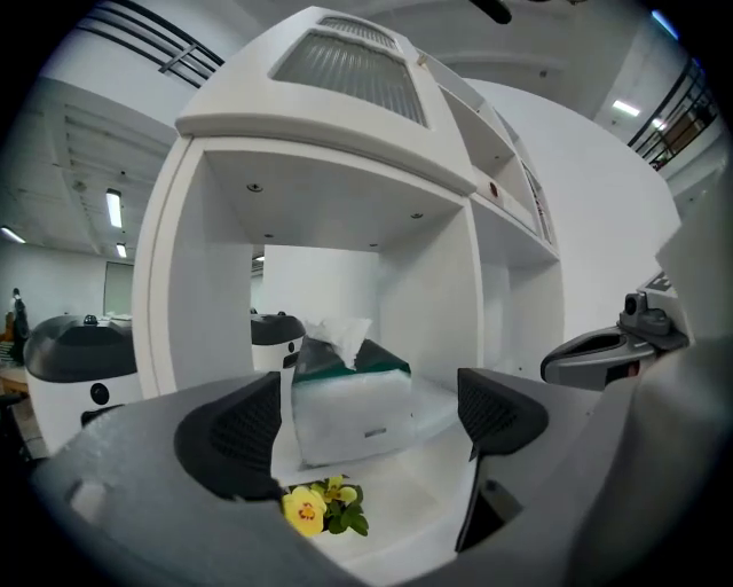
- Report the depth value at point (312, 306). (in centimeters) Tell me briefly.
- 114.0 cm, roughly.
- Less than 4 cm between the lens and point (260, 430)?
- no
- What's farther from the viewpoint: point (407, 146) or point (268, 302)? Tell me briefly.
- Point (268, 302) is further away.
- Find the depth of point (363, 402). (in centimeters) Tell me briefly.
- About 10.1 cm.
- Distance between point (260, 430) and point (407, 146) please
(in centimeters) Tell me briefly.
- Just about 23.3 cm.
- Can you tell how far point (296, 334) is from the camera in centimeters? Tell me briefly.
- 86.8 cm from the camera.
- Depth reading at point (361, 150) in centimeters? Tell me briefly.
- I'd estimate 12.1 cm.
